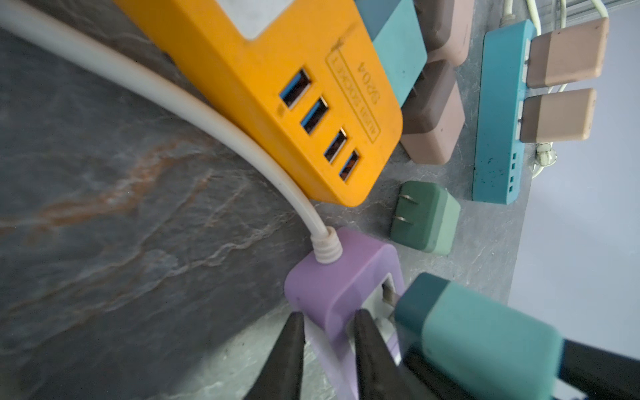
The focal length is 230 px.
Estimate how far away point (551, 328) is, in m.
0.069
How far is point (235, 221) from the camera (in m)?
0.090
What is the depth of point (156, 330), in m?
0.077
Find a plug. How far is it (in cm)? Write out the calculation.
Location: (427, 209)
Endpoints: (418, 249), (434, 183)
Size in the image = √((434 - 418)² + (249 - 183)²) = 68 px
Actual size ≈ 4.0 cm
Distance from the camera = focal length × actual size / size in the image = 230 × 4.0 / 68 = 13.5 cm
